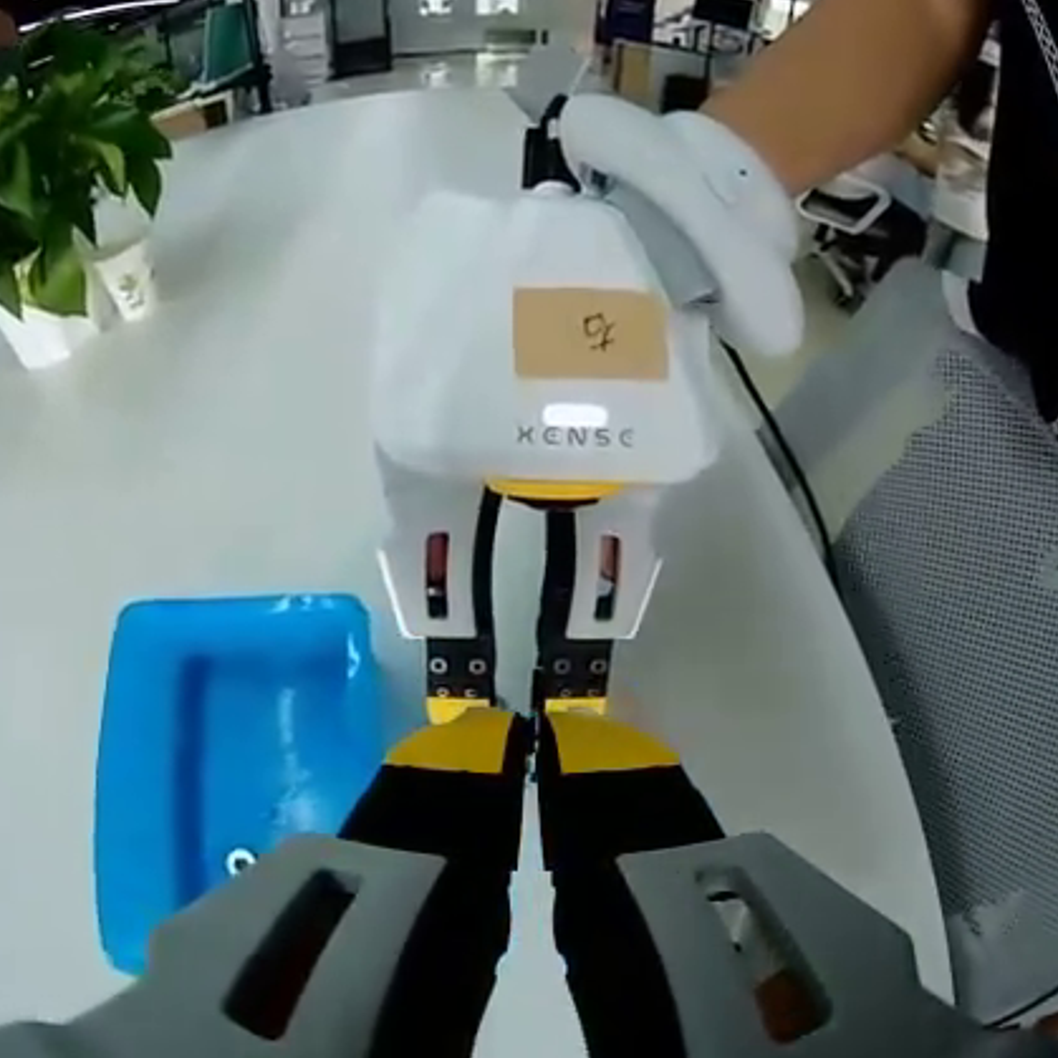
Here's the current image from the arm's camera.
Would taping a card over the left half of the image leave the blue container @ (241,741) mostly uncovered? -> no
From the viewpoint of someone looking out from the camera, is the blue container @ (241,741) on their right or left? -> left
